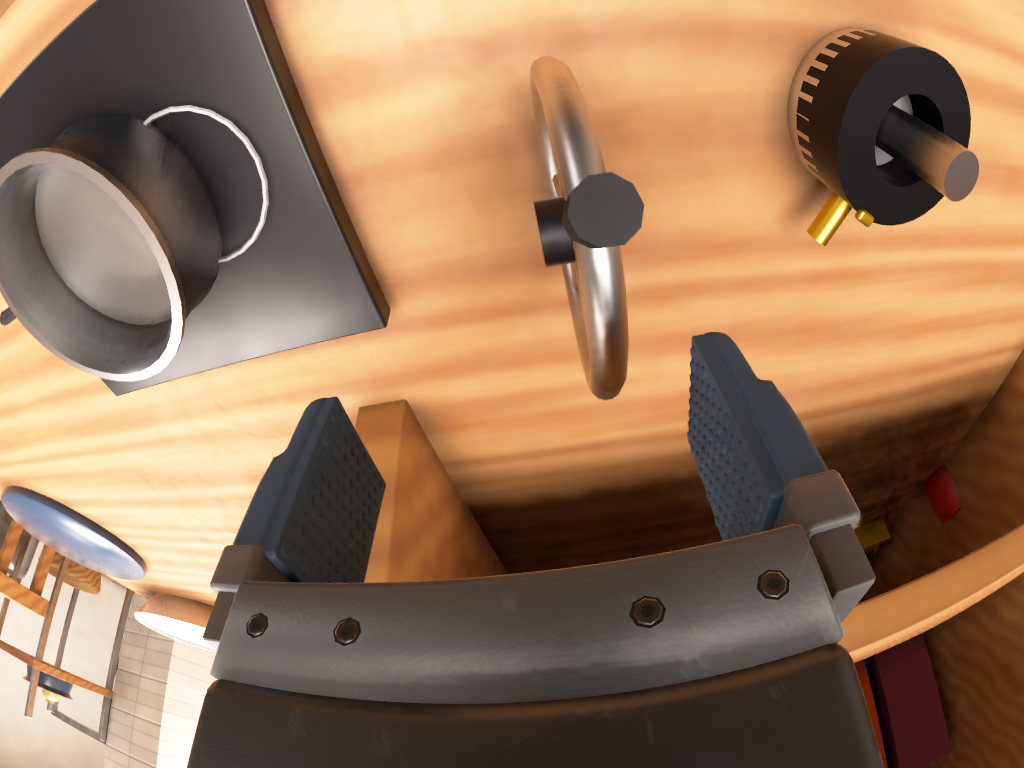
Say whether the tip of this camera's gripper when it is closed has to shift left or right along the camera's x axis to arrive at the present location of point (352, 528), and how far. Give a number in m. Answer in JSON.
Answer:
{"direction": "left", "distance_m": 0.045}

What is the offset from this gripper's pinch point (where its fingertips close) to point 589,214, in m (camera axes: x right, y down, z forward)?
(0.013, -0.044, -0.040)

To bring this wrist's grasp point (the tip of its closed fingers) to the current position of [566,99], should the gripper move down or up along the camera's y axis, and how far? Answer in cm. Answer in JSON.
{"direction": "up", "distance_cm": 8.5}

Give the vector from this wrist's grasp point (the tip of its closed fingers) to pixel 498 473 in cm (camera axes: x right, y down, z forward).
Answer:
(-1.4, 7.0, 29.2)

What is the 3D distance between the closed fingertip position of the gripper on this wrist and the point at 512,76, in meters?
0.161

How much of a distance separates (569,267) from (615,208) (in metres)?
0.139

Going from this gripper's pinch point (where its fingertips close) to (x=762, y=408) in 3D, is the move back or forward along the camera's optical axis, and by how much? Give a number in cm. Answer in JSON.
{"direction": "back", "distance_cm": 4.4}

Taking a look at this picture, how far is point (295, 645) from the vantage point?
0.060 metres

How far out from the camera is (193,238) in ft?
0.623

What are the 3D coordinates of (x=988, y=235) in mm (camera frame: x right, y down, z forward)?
(388, -121, 236)

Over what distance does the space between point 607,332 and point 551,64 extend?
0.272ft

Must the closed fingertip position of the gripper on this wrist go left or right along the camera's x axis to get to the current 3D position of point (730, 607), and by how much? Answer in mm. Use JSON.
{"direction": "right", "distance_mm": 26}

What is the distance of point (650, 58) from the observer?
0.590 ft

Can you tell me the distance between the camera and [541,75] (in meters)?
0.120

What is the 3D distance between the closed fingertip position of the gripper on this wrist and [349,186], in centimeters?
16.8

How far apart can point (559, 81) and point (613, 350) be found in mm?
78

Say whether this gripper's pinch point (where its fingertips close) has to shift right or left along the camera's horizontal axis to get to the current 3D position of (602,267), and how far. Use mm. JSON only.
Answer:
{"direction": "right", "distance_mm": 20}

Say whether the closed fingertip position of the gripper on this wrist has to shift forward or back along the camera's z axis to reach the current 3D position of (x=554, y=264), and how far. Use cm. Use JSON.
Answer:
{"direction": "forward", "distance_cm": 4.4}

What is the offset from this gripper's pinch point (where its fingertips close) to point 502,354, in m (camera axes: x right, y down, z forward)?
(-0.009, -0.029, 0.185)

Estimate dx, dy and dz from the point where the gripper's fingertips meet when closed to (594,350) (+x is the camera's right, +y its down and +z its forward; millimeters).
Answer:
(21, -19, 3)
